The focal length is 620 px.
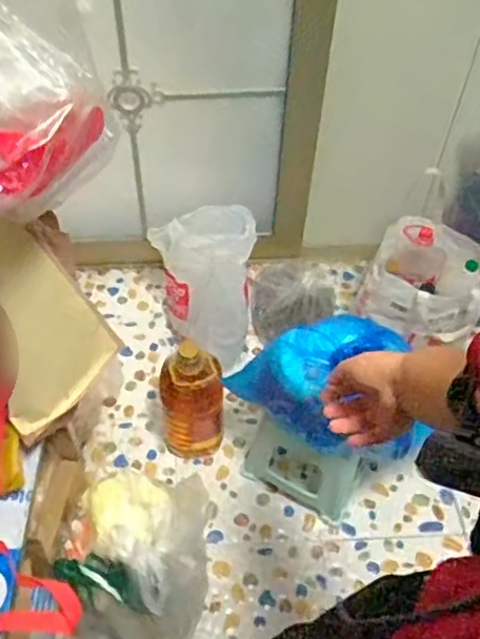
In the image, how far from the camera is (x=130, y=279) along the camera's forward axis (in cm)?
172.3

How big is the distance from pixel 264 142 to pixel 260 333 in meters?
0.506

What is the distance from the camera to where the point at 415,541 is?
1306 millimetres

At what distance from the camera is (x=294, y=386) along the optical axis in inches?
43.64

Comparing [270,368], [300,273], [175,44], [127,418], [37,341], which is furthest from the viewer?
[300,273]

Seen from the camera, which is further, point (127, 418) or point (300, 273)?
point (300, 273)

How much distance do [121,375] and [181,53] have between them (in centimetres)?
76.4

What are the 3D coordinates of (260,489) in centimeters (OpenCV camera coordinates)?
(4.3, 36.8, 137.2)

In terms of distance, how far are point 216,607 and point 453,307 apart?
788 millimetres

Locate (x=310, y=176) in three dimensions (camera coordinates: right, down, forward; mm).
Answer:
(208, -430, 1829)

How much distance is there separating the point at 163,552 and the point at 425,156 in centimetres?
130.4

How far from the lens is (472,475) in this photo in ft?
1.518

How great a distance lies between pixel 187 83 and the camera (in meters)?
1.356

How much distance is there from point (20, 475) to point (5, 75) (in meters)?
0.626

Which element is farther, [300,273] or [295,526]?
[300,273]

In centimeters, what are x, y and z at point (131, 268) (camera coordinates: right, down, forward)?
(-30.8, -14.5, 172.2)

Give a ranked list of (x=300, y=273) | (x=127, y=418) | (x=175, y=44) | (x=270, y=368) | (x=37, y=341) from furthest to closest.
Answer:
(x=300, y=273), (x=127, y=418), (x=175, y=44), (x=270, y=368), (x=37, y=341)

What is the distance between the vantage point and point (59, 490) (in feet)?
3.723

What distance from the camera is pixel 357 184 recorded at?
6.120 ft

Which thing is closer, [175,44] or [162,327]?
[175,44]

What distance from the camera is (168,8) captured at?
123.0cm

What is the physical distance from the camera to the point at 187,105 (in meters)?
1.499

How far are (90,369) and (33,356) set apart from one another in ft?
0.303
